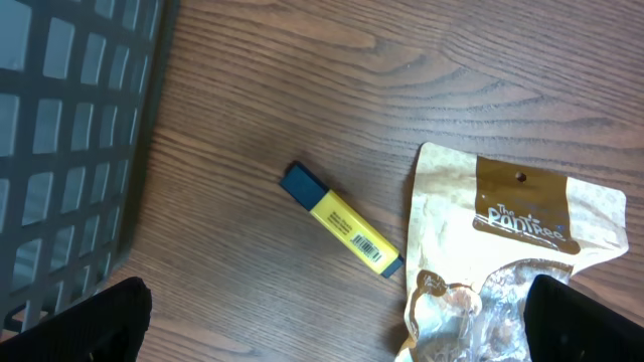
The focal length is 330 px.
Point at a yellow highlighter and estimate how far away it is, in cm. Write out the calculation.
Location: (378, 254)
Edge pixels: (287, 171), (395, 269)
Apparent size = √((395 − 287)² + (269 − 171)²) = 146 px
True size ≈ 11.4 cm
Distance from the camera = focal length × true size ÷ apparent size = 330 × 11.4 ÷ 146 = 25.8 cm
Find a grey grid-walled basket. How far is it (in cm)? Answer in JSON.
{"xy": [78, 50], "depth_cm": 15.3}
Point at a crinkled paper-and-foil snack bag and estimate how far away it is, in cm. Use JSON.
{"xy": [513, 222], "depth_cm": 22.4}
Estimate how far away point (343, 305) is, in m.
0.280
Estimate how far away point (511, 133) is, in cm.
24.9
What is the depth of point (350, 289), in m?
0.277
